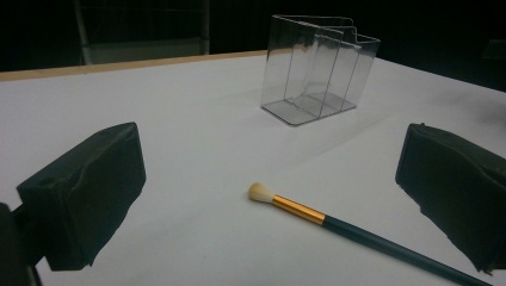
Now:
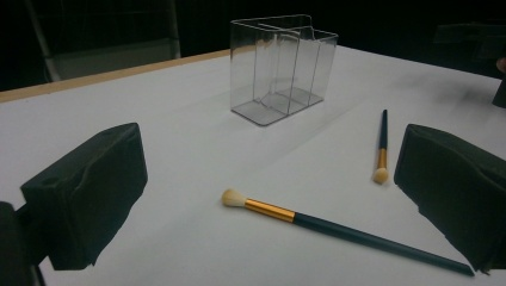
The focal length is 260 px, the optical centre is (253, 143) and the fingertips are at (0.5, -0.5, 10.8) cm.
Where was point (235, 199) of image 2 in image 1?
[263, 194]
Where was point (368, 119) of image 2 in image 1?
[401, 130]
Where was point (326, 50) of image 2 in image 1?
[366, 54]
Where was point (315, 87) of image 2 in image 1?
[349, 94]
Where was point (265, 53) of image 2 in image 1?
[302, 53]
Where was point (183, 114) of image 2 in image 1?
[212, 107]
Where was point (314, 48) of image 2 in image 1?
[354, 51]
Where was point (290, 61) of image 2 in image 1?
[328, 63]
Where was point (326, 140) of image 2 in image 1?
[358, 147]
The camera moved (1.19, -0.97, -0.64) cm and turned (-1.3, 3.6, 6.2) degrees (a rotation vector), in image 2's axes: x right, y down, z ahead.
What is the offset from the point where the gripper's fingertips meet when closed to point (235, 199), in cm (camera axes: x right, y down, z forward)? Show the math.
Match in image 1: (263, 194)
Lens distortion: small
With the camera's turn undone = (263, 194) rotated by (1.3, -3.6, -6.2) degrees = (252, 187)
Parallax in x = 252 − 235 = 17 px
Pixels from centre = 252 − 253 = -1 px
Depth = (focal length × move right − pixels from centre × move ahead) ÷ parallax = (260 × 1.19 − (-1) × (-0.64)) ÷ 17 = (309.4 − 0.64) ÷ 17 = 308.76 ÷ 17 = 18.2 cm
Right of the camera = (x − centre x) × depth ÷ focal length = (235 − 253) × 18.2 ÷ 260 = -1.3 cm
Down from the camera = (y − centre y) × depth ÷ focal length = (199 − 143) × 18.2 ÷ 260 = 3.9 cm
From the fingertips = (right, down, depth) − fingertips = (-1.3, 3.9, 18.2) − (0.5, -0.5, 10.8) = (-1.8, 4.4, 7.4) cm
Would closing now pinch that exact spot? no
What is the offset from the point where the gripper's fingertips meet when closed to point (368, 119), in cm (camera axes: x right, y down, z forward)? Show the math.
Match in image 1: (401, 130)
Lens distortion: small, but the point shifts too little to triangulate reliably
Depth ≈ 32.1 cm
Right of the camera = (x − centre x) × depth ÷ focal length = (368 − 253) × 32.1 ÷ 260 = 14.2 cm
Down from the camera = (y − centre y) × depth ÷ focal length = (119 − 143) × 32.1 ÷ 260 = -3.0 cm
From the fingertips = (right, down, depth) − fingertips = (14.2, -3.0, 32.1) − (0.5, -0.5, 10.8) = (13.7, -2.5, 21.3) cm
Would closing now pinch that exact spot? no
